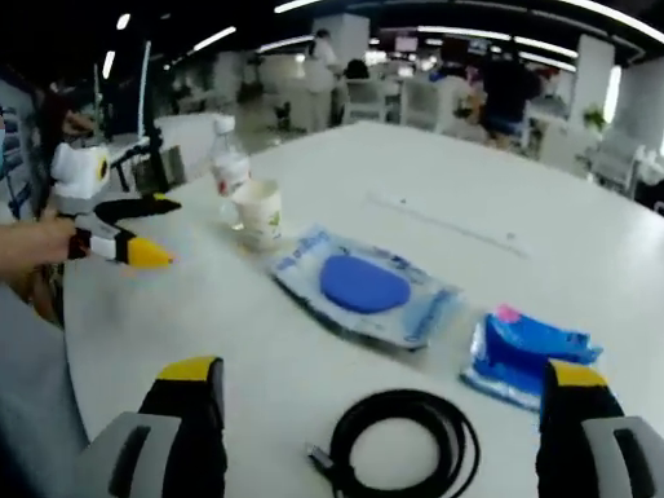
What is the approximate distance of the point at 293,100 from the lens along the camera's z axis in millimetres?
4019

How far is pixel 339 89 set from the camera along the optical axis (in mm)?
3184

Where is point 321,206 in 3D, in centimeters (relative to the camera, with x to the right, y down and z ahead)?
(-2.0, -7.4, 47.8)

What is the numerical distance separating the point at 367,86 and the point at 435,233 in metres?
3.033

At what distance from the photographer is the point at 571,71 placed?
2.774 metres

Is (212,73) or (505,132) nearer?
(505,132)

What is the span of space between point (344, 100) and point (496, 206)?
321.9cm

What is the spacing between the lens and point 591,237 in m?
0.349

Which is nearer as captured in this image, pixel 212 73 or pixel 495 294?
pixel 495 294

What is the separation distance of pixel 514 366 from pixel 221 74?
6038mm

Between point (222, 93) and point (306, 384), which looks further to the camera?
point (222, 93)

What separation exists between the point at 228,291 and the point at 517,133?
9.220ft

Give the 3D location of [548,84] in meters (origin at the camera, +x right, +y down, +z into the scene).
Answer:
(3.874, -3.125, 3.208)

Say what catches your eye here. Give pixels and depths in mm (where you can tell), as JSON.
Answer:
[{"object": "coiled black cable", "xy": [399, 452]}, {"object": "crumpled blue tissue packet", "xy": [523, 356], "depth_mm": 192}]

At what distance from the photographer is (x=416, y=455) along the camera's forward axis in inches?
6.29

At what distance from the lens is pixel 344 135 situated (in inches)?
35.06

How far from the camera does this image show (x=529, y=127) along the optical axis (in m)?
2.144

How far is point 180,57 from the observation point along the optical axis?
147.58 inches
